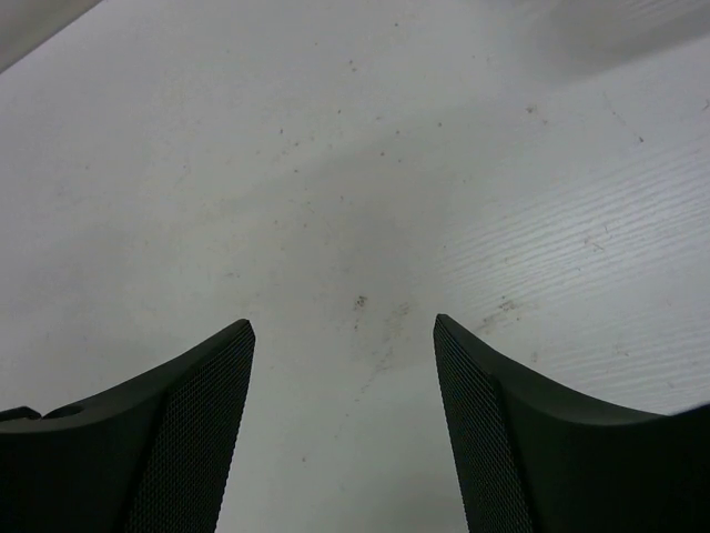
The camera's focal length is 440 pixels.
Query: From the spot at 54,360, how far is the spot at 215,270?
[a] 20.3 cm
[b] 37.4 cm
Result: a
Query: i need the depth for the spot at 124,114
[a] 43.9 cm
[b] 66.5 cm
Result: a
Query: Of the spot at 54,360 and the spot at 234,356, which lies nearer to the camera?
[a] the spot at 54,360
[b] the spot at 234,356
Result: b
